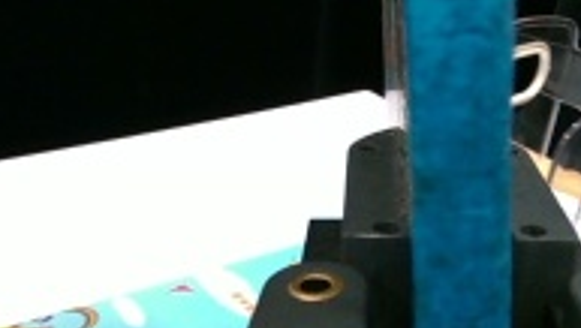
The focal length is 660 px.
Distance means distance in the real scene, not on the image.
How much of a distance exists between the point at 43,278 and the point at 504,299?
1.172ft

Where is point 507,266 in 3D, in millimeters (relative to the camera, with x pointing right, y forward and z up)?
(22, 64, -10)

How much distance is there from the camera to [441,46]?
5.8 cm

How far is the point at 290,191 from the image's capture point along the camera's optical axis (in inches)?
19.00

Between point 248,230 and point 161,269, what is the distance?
0.065m

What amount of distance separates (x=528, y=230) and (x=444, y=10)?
0.112 ft

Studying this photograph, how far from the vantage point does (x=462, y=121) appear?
2.36 inches

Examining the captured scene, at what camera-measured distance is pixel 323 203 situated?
0.470 meters

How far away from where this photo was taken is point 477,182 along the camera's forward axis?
0.061 m

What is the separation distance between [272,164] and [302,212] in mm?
73

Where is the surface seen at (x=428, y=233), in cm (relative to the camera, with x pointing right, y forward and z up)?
(1.4, 6.3, -0.7)

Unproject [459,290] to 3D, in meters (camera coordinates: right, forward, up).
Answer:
(0.017, 0.065, -0.013)

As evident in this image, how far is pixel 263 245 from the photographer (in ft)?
1.383

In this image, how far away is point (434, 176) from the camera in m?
0.062

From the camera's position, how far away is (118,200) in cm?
45.7

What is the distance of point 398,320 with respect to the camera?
8.1 centimetres

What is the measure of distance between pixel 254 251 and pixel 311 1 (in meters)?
0.906
